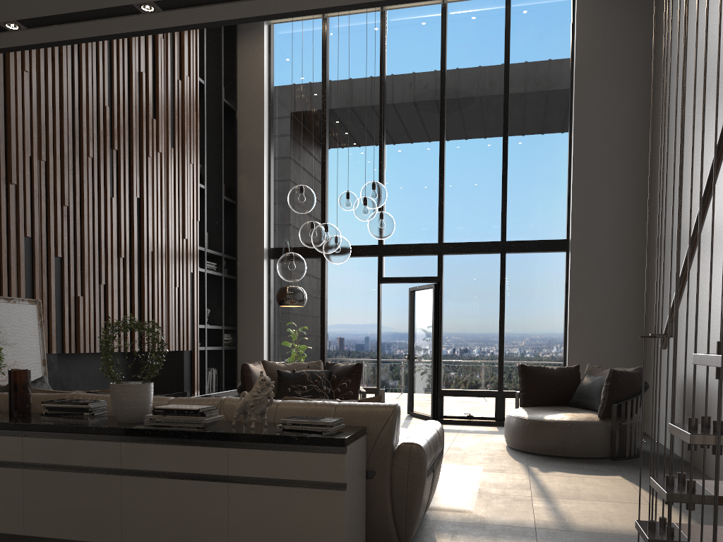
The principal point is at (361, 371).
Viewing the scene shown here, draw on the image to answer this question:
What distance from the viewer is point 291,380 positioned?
7.30 m

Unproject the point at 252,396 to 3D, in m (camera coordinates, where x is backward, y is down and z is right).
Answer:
(-3.01, 0.12, -0.53)

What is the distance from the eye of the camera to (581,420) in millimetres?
6055

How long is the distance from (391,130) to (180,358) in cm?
441

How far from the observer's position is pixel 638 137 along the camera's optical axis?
7.81 metres

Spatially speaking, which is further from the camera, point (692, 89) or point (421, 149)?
point (421, 149)

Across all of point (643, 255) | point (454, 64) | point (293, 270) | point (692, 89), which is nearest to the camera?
point (293, 270)

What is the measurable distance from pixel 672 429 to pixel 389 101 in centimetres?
802

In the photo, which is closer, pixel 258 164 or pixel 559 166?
pixel 559 166

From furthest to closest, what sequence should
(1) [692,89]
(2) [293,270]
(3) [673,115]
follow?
1. (3) [673,115]
2. (1) [692,89]
3. (2) [293,270]

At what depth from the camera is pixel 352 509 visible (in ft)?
9.55

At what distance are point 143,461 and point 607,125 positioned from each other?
7.37 metres

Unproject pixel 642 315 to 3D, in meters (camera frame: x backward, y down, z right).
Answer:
(-7.89, -0.71, 3.58)

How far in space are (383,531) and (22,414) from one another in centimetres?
205

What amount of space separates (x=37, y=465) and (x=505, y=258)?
6691mm

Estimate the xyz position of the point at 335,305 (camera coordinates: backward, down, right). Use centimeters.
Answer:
(-913, -98, -39)

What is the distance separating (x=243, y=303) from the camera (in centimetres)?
919

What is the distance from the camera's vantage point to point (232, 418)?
3.34m

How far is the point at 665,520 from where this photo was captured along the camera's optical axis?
2.32m

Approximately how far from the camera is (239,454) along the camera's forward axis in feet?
9.49

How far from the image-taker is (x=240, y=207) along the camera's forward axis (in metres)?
9.13

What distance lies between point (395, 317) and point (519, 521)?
75.5 feet
